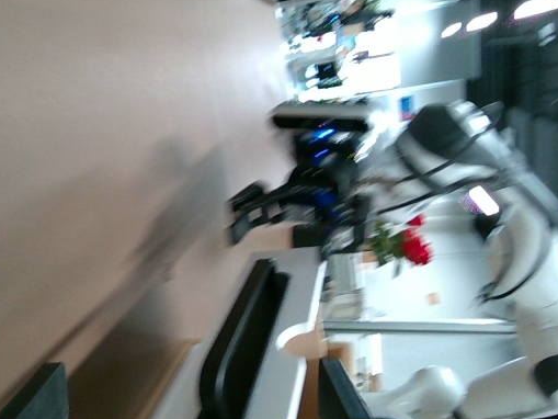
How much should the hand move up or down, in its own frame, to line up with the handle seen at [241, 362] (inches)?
2.4 in down

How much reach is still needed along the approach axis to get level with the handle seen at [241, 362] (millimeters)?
Around 136 mm

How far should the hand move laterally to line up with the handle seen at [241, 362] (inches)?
1.0 in right

